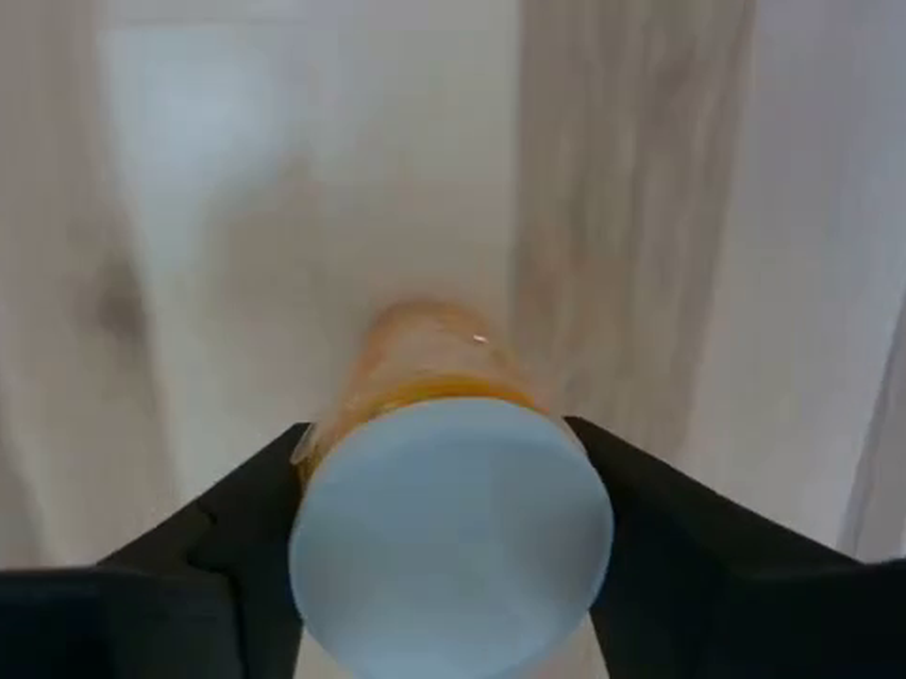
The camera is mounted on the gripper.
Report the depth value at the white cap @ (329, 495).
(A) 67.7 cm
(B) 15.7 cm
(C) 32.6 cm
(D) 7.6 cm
D
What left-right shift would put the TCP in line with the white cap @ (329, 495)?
1.6 cm left.
